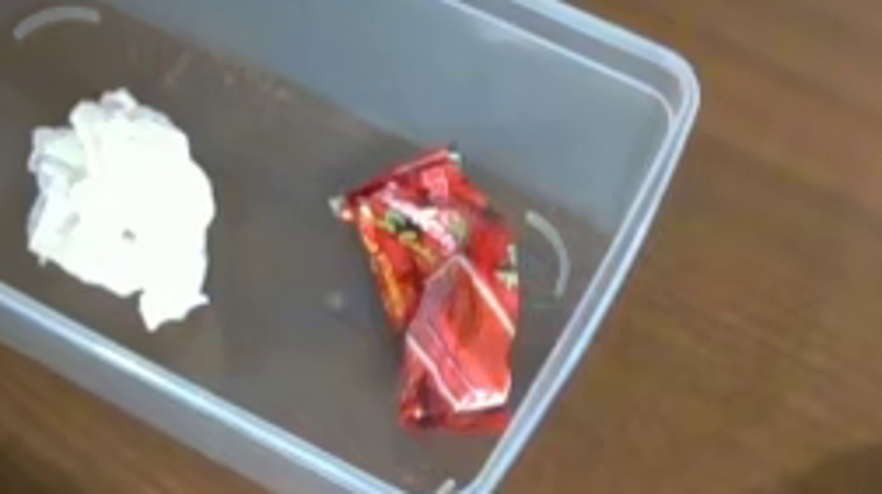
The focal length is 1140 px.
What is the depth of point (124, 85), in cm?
49.3
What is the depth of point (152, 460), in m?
0.424
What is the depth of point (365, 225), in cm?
44.1
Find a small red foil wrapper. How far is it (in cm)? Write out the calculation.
Position in the image: (418, 211)
Opposite edges: (390, 314), (516, 273)
Size in the image = sqrt((516 - 390)^2 + (314 - 273)^2) = 133 px
True size ≈ 5.1 cm
Depth = focal length * true size / size in the image = 1140 * 5.1 / 133 = 43.7 cm
